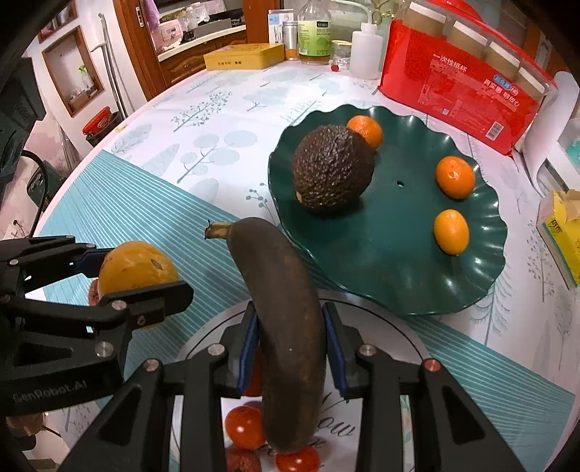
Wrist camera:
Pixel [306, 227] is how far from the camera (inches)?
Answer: 6.1
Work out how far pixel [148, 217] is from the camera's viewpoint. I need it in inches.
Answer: 7.4
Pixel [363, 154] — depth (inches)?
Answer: 5.4
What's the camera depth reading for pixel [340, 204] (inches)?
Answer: 6.0
